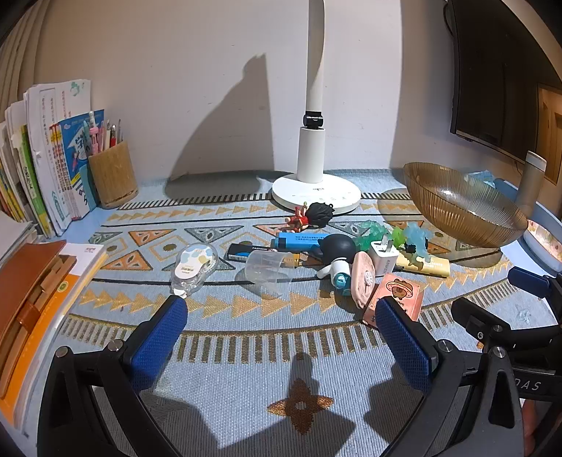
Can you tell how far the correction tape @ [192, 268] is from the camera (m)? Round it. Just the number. 0.21
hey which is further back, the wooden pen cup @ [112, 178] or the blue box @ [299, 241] wooden pen cup
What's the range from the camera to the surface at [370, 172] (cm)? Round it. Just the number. 48
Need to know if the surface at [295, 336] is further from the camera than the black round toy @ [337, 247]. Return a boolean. false
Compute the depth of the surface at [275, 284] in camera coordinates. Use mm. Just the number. 218
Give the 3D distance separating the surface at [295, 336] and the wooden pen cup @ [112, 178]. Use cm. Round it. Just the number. 43
